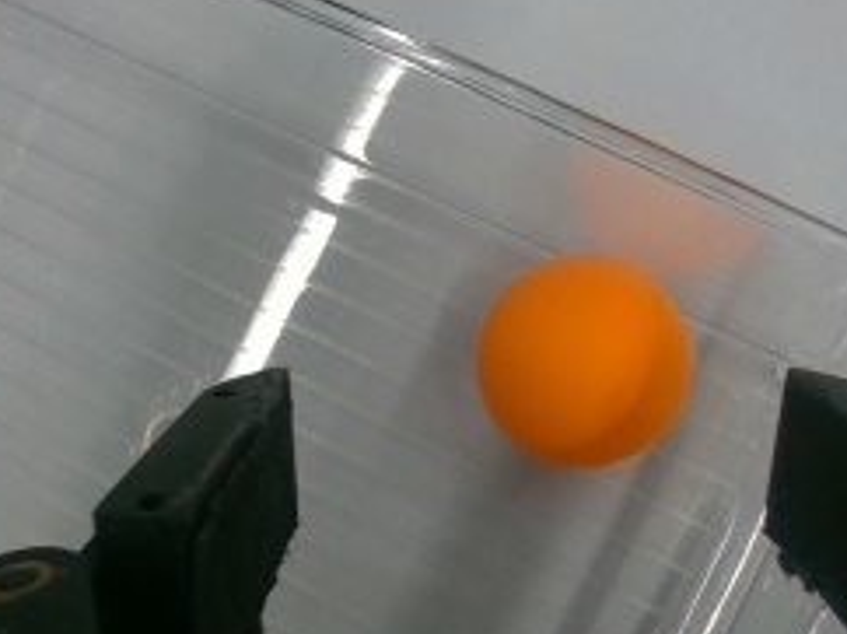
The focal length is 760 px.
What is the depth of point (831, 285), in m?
0.169
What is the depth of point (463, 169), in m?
0.177
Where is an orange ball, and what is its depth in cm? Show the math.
Position in the image: (586, 345)
Edge pixels: (477, 360), (691, 360)
Apparent span = 691 - 477 = 214 px
Real span ≈ 3.9 cm
Distance = focal length × real span / apparent span = 760 × 3.9 / 214 = 13.9 cm
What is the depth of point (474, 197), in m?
0.177
